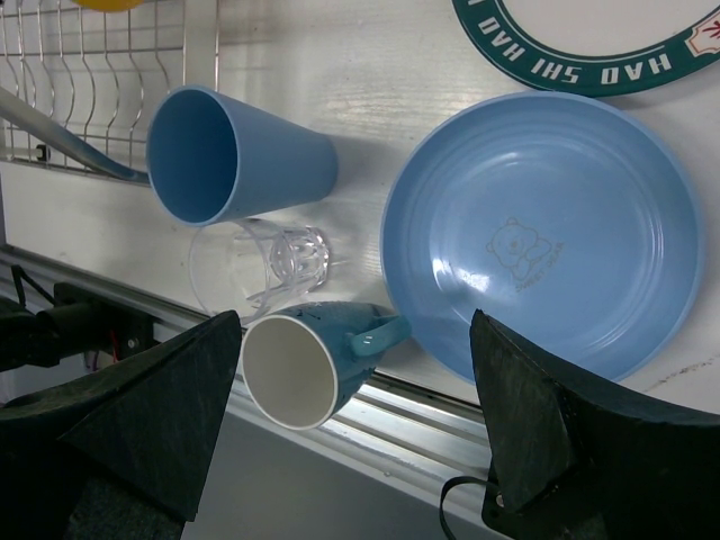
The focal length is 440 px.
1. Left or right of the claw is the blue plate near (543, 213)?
right
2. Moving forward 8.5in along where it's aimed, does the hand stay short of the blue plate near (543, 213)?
no
